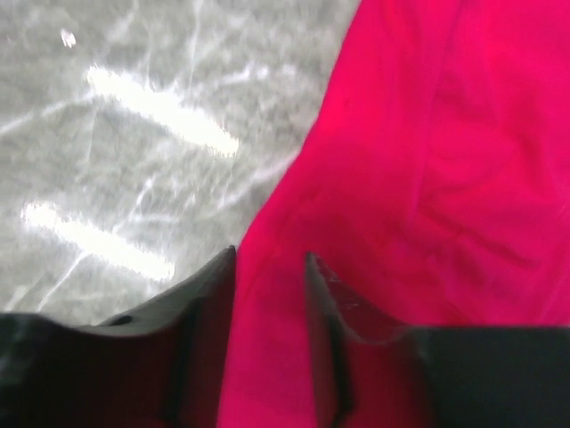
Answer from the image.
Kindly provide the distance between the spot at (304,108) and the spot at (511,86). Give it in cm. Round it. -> 12 centimeters
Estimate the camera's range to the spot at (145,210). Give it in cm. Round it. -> 20 centimeters
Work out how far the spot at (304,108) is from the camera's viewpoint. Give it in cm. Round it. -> 20 centimeters
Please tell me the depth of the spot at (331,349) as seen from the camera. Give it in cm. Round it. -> 7 centimeters
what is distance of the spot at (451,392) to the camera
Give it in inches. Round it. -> 1 inch
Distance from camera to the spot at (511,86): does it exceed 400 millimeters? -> no
